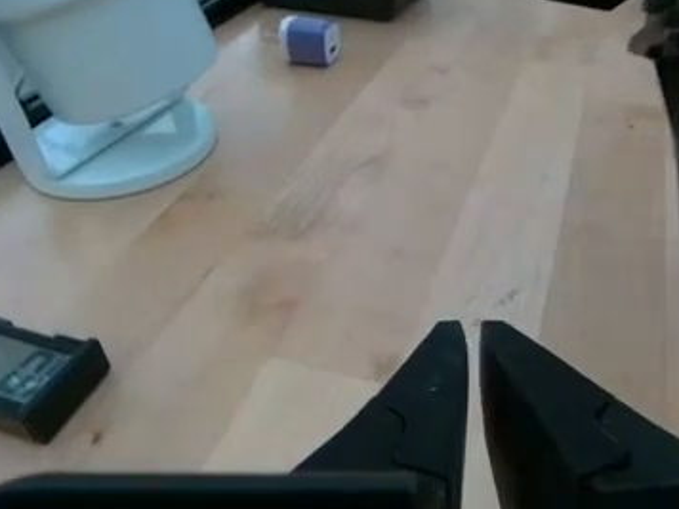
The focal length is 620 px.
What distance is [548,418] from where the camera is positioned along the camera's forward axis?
68 millimetres

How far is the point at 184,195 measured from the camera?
320 millimetres

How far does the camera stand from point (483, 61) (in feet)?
1.38

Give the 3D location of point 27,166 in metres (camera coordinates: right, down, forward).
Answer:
(-0.150, -0.043, 0.315)

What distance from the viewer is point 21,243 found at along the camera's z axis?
11.76 inches

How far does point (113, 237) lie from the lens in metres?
0.30

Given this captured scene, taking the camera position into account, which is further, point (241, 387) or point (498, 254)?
point (498, 254)

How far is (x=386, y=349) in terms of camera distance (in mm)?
228

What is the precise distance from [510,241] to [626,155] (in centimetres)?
10.2

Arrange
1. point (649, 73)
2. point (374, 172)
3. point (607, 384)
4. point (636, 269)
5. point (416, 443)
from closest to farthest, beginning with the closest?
point (416, 443)
point (607, 384)
point (636, 269)
point (374, 172)
point (649, 73)

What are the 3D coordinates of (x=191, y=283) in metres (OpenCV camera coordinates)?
(-0.061, 0.012, 0.267)

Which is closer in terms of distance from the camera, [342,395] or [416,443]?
[416,443]

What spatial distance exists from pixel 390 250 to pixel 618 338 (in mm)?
102

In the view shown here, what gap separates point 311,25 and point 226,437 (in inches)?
11.79

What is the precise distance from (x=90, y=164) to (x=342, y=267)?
0.498 ft

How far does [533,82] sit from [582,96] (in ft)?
0.11

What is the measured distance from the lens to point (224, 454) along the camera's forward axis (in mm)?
202

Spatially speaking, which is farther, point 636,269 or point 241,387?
point 636,269

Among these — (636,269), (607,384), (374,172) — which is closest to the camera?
(607,384)

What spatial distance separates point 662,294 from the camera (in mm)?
236

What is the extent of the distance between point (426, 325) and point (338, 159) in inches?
5.13

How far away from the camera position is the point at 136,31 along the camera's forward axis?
28.6 centimetres

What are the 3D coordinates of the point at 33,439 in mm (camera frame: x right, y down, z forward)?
(-97, 59, 210)
